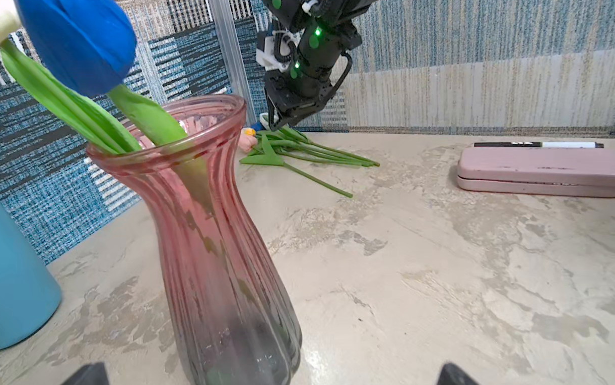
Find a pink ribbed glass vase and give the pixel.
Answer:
(217, 252)

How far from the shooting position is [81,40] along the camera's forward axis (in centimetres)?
9.7

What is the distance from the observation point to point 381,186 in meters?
0.53

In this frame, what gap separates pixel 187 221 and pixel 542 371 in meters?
0.28

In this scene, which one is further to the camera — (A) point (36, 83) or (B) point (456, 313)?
(B) point (456, 313)

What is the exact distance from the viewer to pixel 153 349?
332mm

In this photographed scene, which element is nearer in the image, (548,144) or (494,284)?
(494,284)

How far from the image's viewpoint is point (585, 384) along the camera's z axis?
0.860ft

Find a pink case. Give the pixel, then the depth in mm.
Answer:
(542, 171), 439 mm

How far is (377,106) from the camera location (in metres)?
0.74

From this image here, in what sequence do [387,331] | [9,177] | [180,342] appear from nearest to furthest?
[180,342] → [387,331] → [9,177]

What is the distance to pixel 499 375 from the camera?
10.72 inches

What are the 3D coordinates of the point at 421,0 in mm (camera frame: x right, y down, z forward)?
(191, -309, 607)

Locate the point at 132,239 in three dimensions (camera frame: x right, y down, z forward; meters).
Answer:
(-0.285, 0.070, 0.517)

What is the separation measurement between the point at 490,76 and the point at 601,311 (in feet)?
1.39

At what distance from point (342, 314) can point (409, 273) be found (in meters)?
0.09

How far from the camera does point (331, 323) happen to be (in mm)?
331

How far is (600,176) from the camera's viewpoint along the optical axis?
41.8cm

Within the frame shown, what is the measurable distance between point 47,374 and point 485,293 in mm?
441
